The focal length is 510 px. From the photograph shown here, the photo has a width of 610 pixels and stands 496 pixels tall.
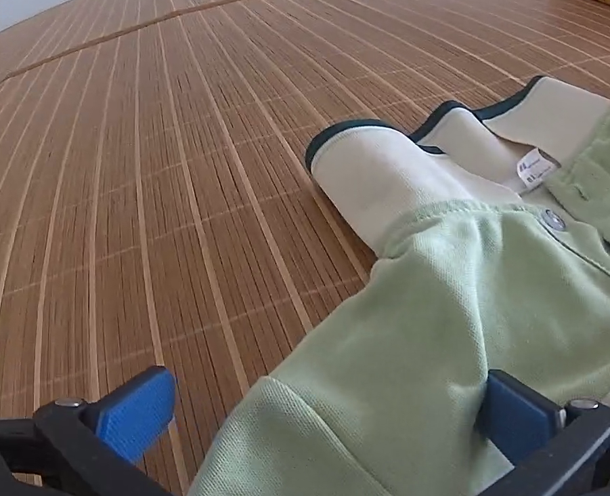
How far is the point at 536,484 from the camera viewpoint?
6.4 cm

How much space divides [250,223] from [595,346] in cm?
15.7

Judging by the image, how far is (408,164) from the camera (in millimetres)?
208

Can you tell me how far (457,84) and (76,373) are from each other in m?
0.283

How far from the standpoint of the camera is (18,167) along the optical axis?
34.2 centimetres

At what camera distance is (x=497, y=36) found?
1.249 feet

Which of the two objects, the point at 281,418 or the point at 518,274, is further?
the point at 518,274

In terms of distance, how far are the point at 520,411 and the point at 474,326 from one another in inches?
1.46

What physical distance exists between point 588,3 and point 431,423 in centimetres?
53.3

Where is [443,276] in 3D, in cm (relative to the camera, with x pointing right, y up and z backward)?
(4.2, -0.9, -14.7)

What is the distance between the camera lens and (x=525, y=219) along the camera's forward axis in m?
0.170

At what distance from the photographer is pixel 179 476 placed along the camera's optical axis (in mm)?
146

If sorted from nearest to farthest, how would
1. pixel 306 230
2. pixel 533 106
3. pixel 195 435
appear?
pixel 195 435 < pixel 306 230 < pixel 533 106

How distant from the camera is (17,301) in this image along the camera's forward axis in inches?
8.79

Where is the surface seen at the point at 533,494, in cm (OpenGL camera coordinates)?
(3.3, -3.6, -6.1)

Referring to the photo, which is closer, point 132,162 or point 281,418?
point 281,418

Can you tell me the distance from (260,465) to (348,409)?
29 millimetres

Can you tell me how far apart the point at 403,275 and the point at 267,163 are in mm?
140

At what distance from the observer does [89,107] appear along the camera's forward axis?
0.406 metres

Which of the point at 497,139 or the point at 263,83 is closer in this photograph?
the point at 497,139

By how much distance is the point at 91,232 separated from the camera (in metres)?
0.255

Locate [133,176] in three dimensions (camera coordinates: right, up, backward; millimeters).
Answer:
(-104, 43, -292)

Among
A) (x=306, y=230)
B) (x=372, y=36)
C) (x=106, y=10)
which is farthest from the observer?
(x=106, y=10)
